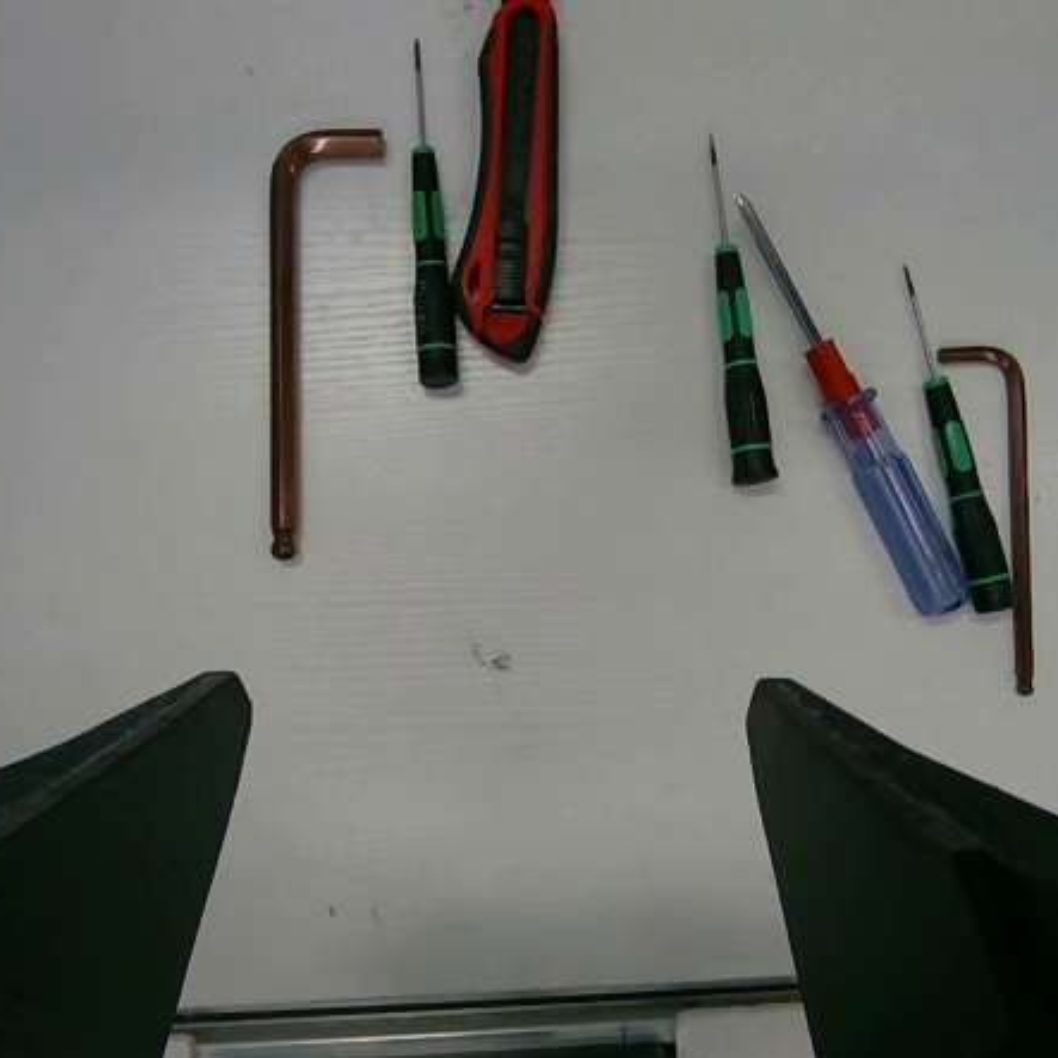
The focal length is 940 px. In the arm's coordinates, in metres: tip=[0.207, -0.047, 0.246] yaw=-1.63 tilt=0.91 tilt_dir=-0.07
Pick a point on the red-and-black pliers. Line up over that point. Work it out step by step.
Red-and-black pliers: at (512, 180)
Spot straight below the gripper: (510, 645)
Offset right in the picture ≈ 0.000 m
Offset up in the picture ≈ 0.185 m
Picture right, in the arm's axes = (cos(yaw), sin(yaw)) = (cos(-1.63), sin(-1.63)) = (-0.059, -0.998)
Picture up, in the arm's axes = (-sin(yaw), cos(yaw)) = (0.998, -0.059)
Move = offset right × picture right + offset up × picture up = 0.000 × (-0.059, -0.998) + 0.185 × (0.998, -0.059) = (0.185, -0.011) m
Goal = tip + move = (0.207, -0.047) + (0.185, -0.011) = (0.392, -0.058) m
Length of the move = √(0.185² + (-0.011)²) = 0.185 m
Already lined up (within 0.02 m)? 0.185 ≥ 0.02, so no
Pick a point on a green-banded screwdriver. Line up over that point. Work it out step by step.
Green-banded screwdriver: at (433, 287)
Spot straight below the gripper: (510, 645)
Offset right in the picture ≈ -0.031 m
Offset up in the picture ≈ 0.143 m
Picture right, in the arm's axes = (cos(yaw), sin(yaw)) = (cos(-1.63), sin(-1.63)) = (-0.059, -0.998)
Picture up, in the arm's axes = (-sin(yaw), cos(yaw)) = (0.998, -0.059)
Move = offset right × picture right + offset up × picture up = -0.031 × (-0.059, -0.998) + 0.143 × (0.998, -0.059) = (0.145, 0.023) m
Goal = tip + move = (0.207, -0.047) + (0.145, 0.023) = (0.352, -0.024) m
Length of the move = √(0.145² + 0.023²) = 0.147 m
Already lined up (within 0.02 m)? 0.147 ≥ 0.02, so no
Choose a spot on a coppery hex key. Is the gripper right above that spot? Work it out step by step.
Coppery hex key: at (283, 335)
Spot straight below the gripper: (510, 645)
Offset right in the picture ≈ -0.094 m
Offset up in the picture ≈ 0.127 m
Picture right, in the arm's axes = (cos(yaw), sin(yaw)) = (cos(-1.63), sin(-1.63)) = (-0.059, -0.998)
Picture up, in the arm's axes = (-sin(yaw), cos(yaw)) = (0.998, -0.059)
Move = offset right × picture right + offset up × picture up = -0.094 × (-0.059, -0.998) + 0.127 × (0.998, -0.059) = (0.132, 0.086) m
Goal = tip + move = (0.207, -0.047) + (0.132, 0.086) = (0.339, 0.039) m
Length of the move = √(0.132² + 0.086²) = 0.158 m
Lined up (within 0.02 m)? 0.158 ≥ 0.02, so no
